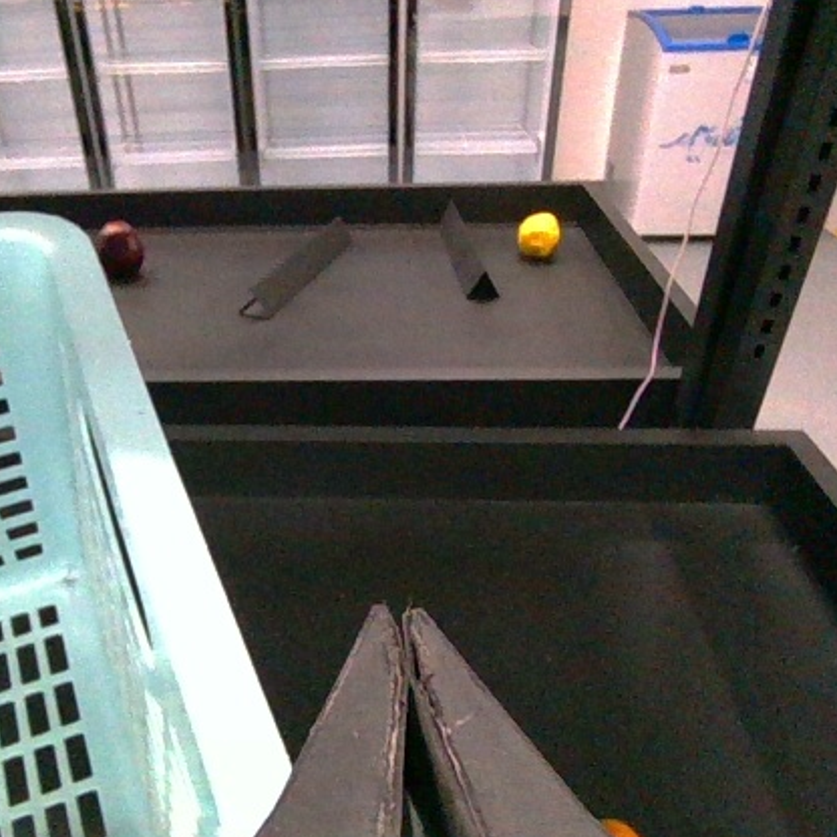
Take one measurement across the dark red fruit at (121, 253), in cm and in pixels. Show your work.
Physical size ~ 9.3 cm
Edges: (109, 222), (131, 278)
Size in the image = sqrt((131 - 109)**2 + (278 - 222)**2) = 60 px
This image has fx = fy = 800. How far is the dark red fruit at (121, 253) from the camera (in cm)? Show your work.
Distance = focal length * physical size / size in the image = 800 * 9.3 / 60 = 124.0 cm
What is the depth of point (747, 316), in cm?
71.4
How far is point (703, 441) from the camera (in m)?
0.756
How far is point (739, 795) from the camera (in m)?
0.520
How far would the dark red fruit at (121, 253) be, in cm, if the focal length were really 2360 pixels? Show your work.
Distance = focal length * physical size / size in the image = 2360 * 9.3 / 60 = 365.8 cm
